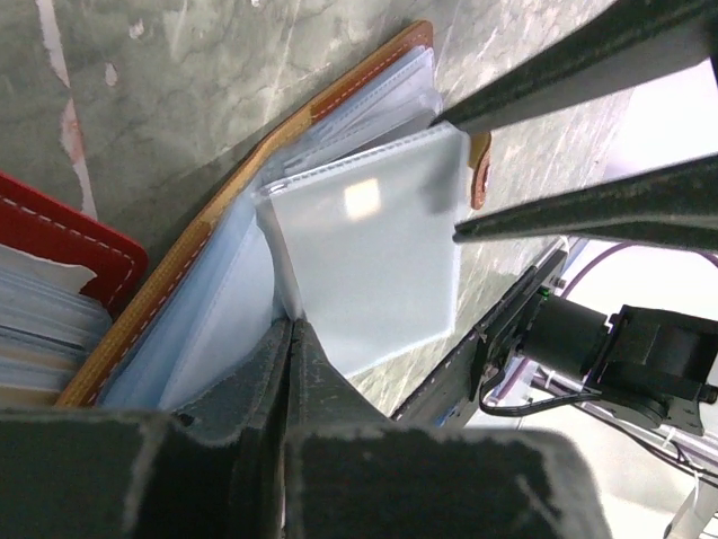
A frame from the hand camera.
[INFO] depth at the spot at (215, 412) (centimetres): 7.7
[INFO] sensor-to-spot at (90, 335) distance (centimetres): 7.9
[INFO] camera depth of the spot at (371, 414) (centimetres): 8.1
[INFO] the spot at (195, 152) distance to camera (centimetres): 10.1
[INFO] 3D dist the spot at (215, 412) to the spot at (568, 155) (centimetres): 38.7
[INFO] the spot at (568, 155) vs the spot at (467, 79) farther: spot at (568, 155)
[INFO] the spot at (646, 414) distance to camera (centimetres): 37.7
[INFO] measured distance the spot at (371, 414) to the spot at (467, 79) (centimetres): 15.7
